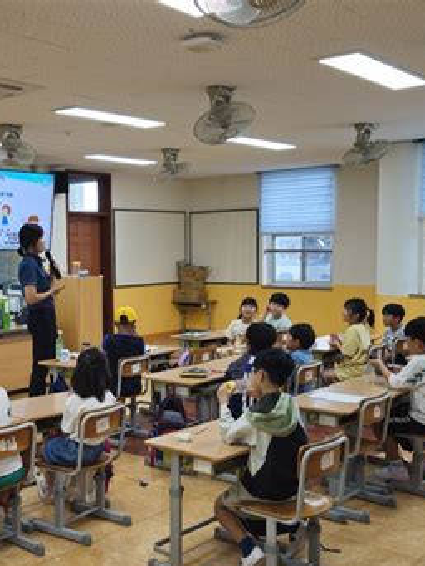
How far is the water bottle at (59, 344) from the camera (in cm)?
577.3
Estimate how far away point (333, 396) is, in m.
4.156
